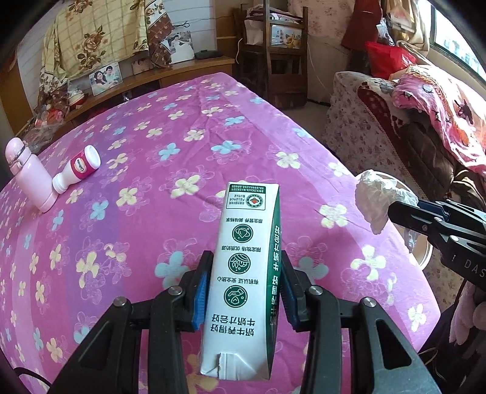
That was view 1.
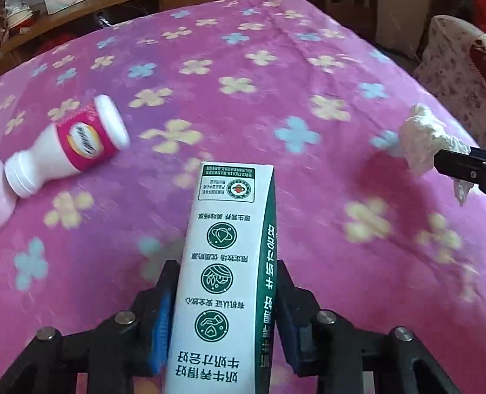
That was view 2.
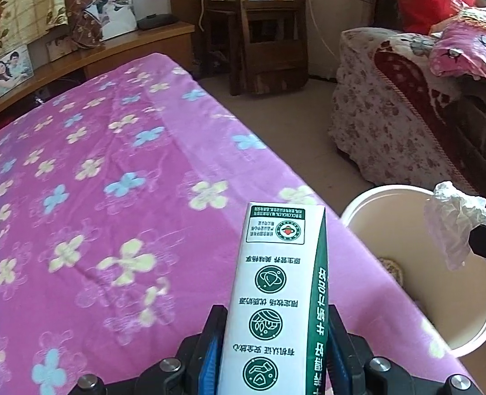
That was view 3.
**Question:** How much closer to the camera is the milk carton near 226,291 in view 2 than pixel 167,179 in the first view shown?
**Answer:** 0.15 m

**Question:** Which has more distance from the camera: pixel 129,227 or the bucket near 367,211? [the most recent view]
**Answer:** The bucket near 367,211

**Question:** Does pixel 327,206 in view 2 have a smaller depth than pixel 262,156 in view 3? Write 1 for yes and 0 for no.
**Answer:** 1

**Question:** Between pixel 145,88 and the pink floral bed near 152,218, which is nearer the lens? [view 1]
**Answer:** The pink floral bed near 152,218

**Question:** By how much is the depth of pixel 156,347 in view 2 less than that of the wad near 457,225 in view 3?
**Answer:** 0.06 m

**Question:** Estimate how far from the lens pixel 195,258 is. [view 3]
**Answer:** 0.21 m

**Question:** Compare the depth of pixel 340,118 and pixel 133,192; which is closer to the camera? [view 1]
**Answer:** Pixel 133,192

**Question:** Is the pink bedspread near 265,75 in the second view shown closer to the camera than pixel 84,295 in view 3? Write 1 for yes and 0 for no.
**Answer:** 0

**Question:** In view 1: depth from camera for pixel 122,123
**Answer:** 0.37 m

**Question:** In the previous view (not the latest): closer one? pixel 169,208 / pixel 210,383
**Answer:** Pixel 210,383

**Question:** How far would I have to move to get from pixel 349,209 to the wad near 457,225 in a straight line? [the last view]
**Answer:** 0.22 m

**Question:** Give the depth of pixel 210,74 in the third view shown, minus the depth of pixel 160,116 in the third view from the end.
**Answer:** 1.23 m

